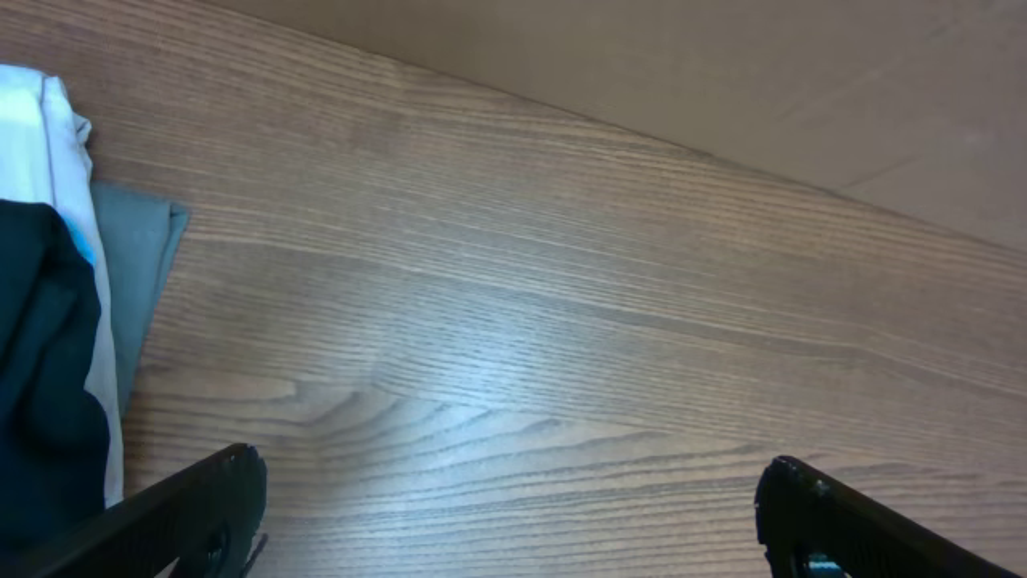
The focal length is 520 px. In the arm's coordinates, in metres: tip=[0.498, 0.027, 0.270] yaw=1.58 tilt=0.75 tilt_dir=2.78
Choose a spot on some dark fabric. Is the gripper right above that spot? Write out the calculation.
Dark fabric: at (55, 439)
Where the gripper would land: (381, 428)
Gap right in the picture ≈ -0.146 m
Gap up in the picture ≈ -0.003 m
Picture right, in the arm's axes = (cos(yaw), sin(yaw)) = (cos(1.58), sin(1.58)) = (-0.009, 1.000)
Picture up, in the arm's axes = (-sin(yaw), cos(yaw)) = (-1.000, -0.009)
Move = gap right × picture right + gap up × picture up = -0.146 × (-0.009, 1.000) + (-0.003) × (-1.000, -0.009) = (0.004, -0.146) m
New position = tip + move = (0.498, 0.027) + (0.004, -0.146) = (0.502, -0.119) m
Distance to move = √(0.004² + (-0.146)²) = 0.146 m
Lined up (within 0.02 m)? 0.146 ≥ 0.02, so no
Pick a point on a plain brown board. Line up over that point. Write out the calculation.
Plain brown board: at (857, 97)
Where the gripper would land: (381, 428)
Gap right in the picture ≈ 0.307 m
Gap up in the picture ≈ 0.234 m
Picture right, in the arm's axes = (cos(yaw), sin(yaw)) = (cos(1.58), sin(1.58)) = (-0.009, 1.000)
Picture up, in the arm's axes = (-sin(yaw), cos(yaw)) = (-1.000, -0.009)
Move = gap right × picture right + gap up × picture up = 0.307 × (-0.009, 1.000) + 0.234 × (-1.000, -0.009) = (-0.237, 0.305) m
New position = tip + move = (0.498, 0.027) + (-0.237, 0.305) = (0.261, 0.332) m
Distance to move = √((-0.237)² + 0.305²) = 0.386 m
Lined up before the move (within 0.02 m)? 0.386 ≥ 0.02, so no
